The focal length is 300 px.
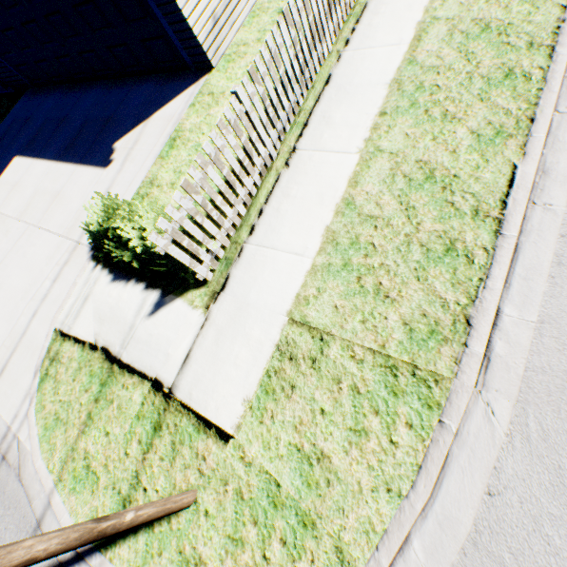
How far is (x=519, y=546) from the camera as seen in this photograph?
7.77 ft

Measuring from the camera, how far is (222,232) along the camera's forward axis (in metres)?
4.63

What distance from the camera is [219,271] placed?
4.60 meters

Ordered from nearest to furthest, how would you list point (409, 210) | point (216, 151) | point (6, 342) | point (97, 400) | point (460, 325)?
1. point (460, 325)
2. point (409, 210)
3. point (216, 151)
4. point (97, 400)
5. point (6, 342)

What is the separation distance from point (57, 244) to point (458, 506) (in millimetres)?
8265

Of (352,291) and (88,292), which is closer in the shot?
(352,291)

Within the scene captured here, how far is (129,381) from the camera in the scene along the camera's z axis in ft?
14.5

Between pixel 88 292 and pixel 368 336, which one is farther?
pixel 88 292

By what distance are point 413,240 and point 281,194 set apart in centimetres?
212

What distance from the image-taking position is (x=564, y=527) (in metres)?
2.33

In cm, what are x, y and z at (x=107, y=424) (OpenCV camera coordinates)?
(-248, 199, 427)

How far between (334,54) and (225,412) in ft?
20.5

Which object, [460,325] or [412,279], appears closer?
[460,325]

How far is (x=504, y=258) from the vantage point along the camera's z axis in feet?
10.4

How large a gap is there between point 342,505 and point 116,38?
10.7m

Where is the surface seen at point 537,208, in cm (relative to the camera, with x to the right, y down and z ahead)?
(282, -83, 335)

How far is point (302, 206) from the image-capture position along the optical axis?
4488mm

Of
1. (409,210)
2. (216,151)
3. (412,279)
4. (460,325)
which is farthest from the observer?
(216,151)

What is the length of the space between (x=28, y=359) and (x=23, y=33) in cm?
992

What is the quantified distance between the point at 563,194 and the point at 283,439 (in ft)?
13.3

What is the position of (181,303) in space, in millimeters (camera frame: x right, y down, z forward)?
(-1553, 297, 4645)

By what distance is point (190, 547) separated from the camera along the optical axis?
322 centimetres

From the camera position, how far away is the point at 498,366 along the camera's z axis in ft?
9.56
